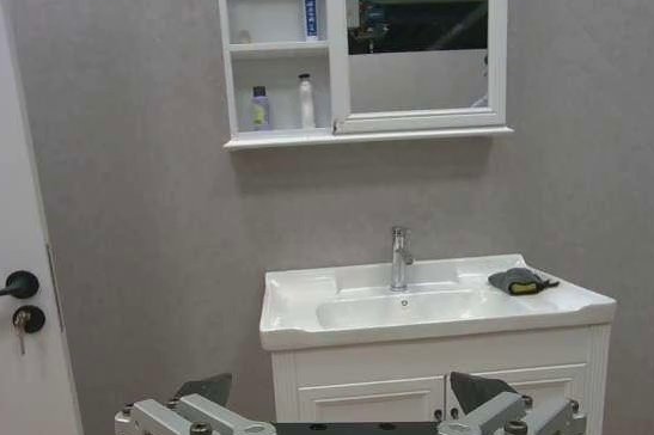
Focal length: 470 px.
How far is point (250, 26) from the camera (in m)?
1.28
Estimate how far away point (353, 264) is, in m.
1.46
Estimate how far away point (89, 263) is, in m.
1.40
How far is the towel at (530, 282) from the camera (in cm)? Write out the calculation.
True span ≈ 18.2 cm
Opposite edges: (488, 282), (557, 282)
Span in pixels = 557 − 488 = 69 px
Depth = focal length × true span / span in pixels = 470 × 18.2 / 69 = 124.0 cm
